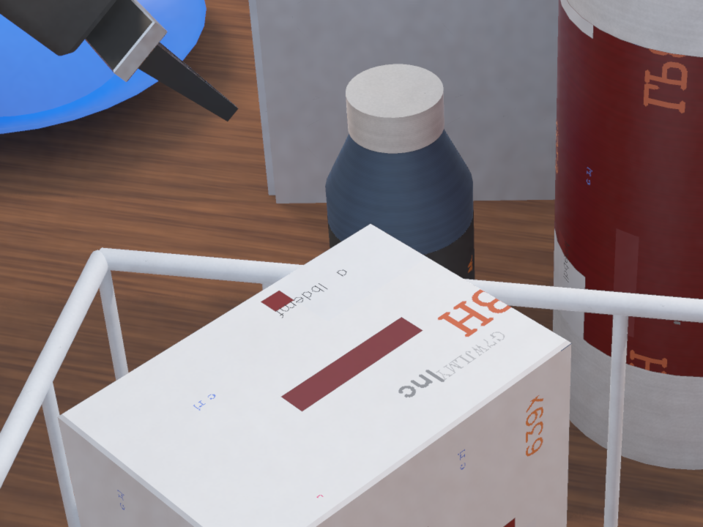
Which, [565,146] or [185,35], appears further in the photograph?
[185,35]

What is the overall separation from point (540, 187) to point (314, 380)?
31.5 cm

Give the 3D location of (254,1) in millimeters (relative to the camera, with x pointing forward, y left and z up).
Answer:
(660, 35, 95)

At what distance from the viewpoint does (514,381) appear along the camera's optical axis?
396mm

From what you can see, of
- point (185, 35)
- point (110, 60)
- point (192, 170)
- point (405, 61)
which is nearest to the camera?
point (110, 60)

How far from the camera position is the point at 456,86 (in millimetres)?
671

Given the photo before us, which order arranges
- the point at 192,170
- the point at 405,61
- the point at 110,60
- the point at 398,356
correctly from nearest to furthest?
the point at 398,356, the point at 110,60, the point at 405,61, the point at 192,170

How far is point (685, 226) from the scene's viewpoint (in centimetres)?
52.4

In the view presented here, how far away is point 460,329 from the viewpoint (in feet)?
1.344

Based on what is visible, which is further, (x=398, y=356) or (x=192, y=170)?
(x=192, y=170)

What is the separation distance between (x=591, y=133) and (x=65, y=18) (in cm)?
16.0

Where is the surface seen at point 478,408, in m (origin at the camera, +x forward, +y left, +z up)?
(0.390, -0.027, -0.031)

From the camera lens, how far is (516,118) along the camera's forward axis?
0.679m

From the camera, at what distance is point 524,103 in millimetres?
675

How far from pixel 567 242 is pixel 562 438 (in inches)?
5.96

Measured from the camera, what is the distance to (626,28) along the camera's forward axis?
49.5 centimetres

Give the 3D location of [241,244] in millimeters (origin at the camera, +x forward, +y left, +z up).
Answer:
(690, 42, 7)

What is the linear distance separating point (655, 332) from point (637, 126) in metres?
0.073

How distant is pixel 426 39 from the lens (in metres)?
0.660

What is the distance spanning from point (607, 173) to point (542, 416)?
136mm

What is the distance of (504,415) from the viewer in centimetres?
39.8

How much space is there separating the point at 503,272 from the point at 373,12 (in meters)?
0.106
